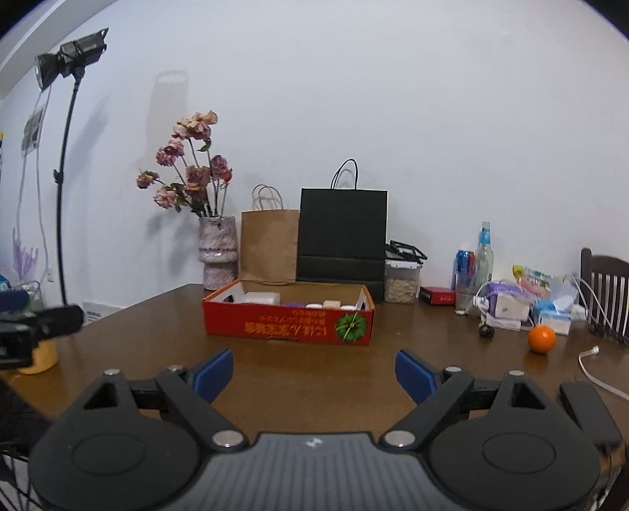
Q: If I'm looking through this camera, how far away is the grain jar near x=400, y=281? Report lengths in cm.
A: 84.4 cm
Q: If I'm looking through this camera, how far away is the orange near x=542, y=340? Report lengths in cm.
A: 45.2 cm
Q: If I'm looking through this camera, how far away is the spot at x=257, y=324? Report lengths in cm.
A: 54.6 cm
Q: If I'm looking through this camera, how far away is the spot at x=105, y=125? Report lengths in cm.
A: 100.5 cm
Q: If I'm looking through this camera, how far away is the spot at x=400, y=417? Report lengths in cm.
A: 32.5 cm
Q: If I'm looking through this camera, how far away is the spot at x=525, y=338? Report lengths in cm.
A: 55.1 cm
